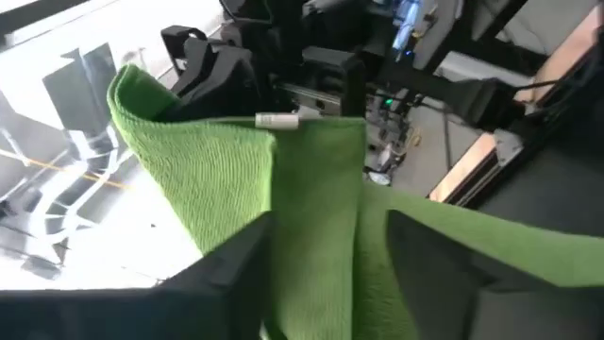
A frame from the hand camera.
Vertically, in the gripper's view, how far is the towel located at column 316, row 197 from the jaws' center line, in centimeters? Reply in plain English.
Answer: Nudge it 0.4 cm up.
